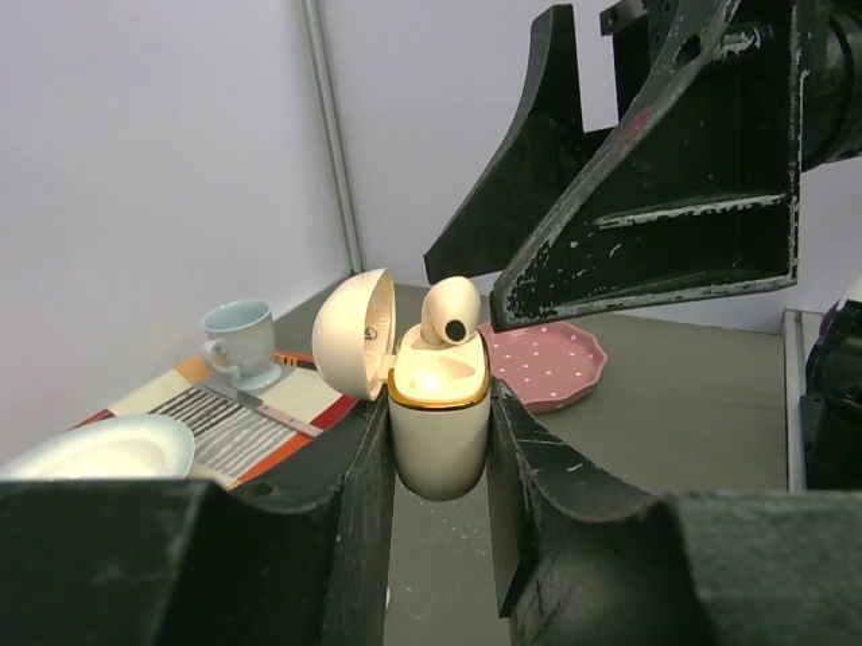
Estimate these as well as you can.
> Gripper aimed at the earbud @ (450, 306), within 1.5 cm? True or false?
False
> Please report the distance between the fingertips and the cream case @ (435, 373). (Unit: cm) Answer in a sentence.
Measured at the fingertips, my distance to the cream case @ (435, 373) is 3.2 cm.
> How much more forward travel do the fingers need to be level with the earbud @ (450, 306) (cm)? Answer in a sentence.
The forward offset of the earbud @ (450, 306) from the gripper's fingertips along the gripper's axis is 0.6 cm.
